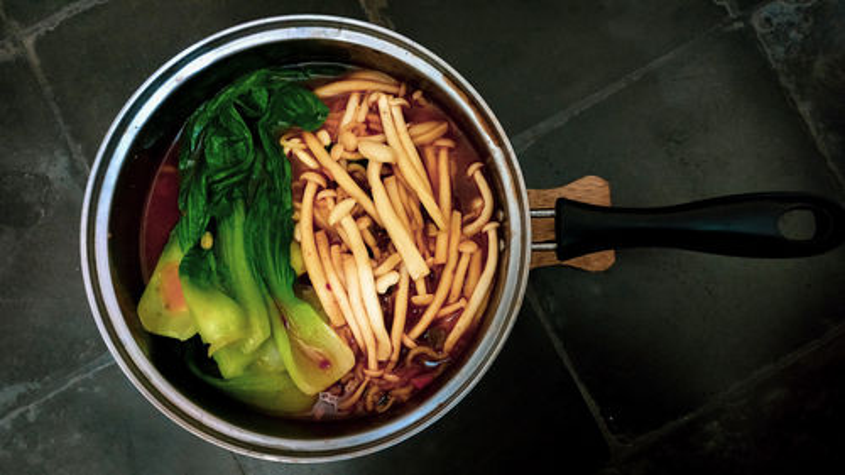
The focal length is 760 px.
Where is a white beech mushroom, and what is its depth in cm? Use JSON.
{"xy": [364, 276], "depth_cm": 33.9}
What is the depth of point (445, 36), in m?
0.475
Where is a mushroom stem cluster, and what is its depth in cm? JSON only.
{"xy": [389, 230], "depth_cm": 34.2}
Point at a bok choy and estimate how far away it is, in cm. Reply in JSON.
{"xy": [244, 249], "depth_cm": 35.1}
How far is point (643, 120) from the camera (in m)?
0.482
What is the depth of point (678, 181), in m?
0.481
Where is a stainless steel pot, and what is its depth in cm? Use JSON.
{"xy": [136, 181], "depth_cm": 36.0}
